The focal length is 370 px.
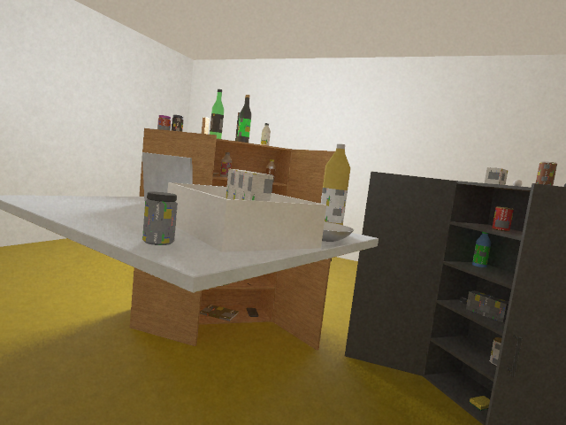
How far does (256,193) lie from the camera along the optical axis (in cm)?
91.4

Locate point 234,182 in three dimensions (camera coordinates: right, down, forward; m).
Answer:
(-0.140, -0.086, 1.076)

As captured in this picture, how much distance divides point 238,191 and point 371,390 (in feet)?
4.507

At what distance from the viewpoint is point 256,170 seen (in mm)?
2639

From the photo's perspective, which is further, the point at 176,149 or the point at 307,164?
the point at 307,164

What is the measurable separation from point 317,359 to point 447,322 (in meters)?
0.751

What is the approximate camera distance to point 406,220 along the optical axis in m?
2.010

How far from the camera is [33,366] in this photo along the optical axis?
1.725 m

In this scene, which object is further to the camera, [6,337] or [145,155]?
[6,337]

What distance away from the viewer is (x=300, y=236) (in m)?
0.968

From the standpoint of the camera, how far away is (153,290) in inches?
84.03

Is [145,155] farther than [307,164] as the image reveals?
No

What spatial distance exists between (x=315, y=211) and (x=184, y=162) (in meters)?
0.569

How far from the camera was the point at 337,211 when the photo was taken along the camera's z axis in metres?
1.279

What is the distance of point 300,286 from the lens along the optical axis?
7.622ft

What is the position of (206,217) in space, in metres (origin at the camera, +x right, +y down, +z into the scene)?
(-0.188, 0.012, 0.913)

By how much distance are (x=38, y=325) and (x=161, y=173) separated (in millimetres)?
1404
